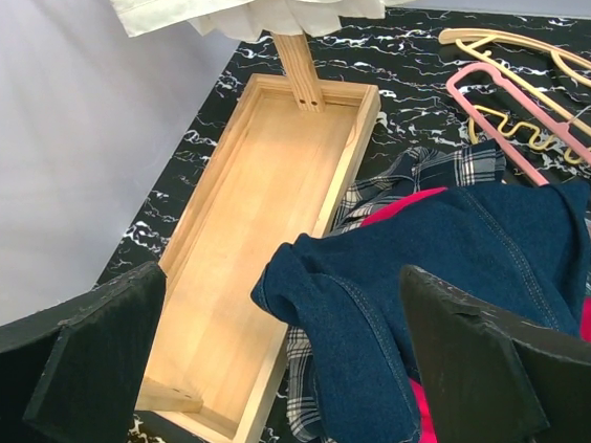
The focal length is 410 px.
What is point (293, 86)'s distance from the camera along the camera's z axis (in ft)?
2.25

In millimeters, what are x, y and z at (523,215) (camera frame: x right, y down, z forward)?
(223, -6, 402)

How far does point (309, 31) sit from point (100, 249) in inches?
19.58

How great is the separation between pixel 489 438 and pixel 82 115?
0.66m

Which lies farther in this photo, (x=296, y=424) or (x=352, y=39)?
(x=352, y=39)

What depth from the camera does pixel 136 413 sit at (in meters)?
0.59

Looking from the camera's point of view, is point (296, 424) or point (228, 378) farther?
point (228, 378)

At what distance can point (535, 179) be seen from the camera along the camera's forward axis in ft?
1.83

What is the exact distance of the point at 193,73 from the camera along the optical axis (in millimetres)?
779

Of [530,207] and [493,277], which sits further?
[530,207]

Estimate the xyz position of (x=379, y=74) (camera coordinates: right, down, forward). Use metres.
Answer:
(0.151, -0.262, 0.732)

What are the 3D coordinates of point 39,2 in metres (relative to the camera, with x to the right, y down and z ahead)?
(-0.322, -0.275, 0.501)

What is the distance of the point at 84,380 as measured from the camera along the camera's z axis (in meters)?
0.09

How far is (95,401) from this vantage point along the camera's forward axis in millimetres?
95

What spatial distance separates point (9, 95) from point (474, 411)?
23.89 inches

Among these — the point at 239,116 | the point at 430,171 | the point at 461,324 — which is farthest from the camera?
the point at 239,116

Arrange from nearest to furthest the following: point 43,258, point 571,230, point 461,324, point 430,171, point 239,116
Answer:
1. point 461,324
2. point 571,230
3. point 430,171
4. point 43,258
5. point 239,116

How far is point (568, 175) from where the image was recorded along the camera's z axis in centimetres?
56.6

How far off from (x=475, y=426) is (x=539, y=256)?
1.152ft

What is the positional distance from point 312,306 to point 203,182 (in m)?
0.47

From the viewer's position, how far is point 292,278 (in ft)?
0.91

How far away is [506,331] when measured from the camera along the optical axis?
0.283 ft

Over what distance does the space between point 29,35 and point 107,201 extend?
27.3 cm
